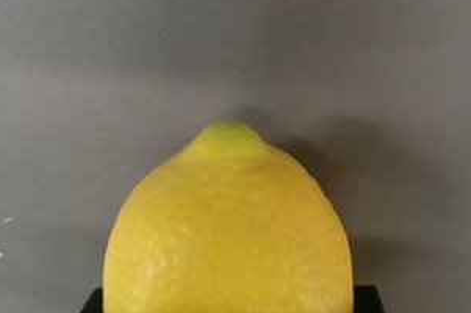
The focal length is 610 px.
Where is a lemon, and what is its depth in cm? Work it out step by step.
Location: (230, 282)
Opposite edges: (104, 294), (351, 294)
Size in the image = 351 − 104 = 247 px
Actual size ≈ 5.8 cm
Distance = focal length × actual size ÷ size in the image = 610 × 5.8 ÷ 247 = 14.3 cm
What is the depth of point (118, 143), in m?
0.20
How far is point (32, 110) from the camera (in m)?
0.20
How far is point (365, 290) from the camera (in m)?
0.15
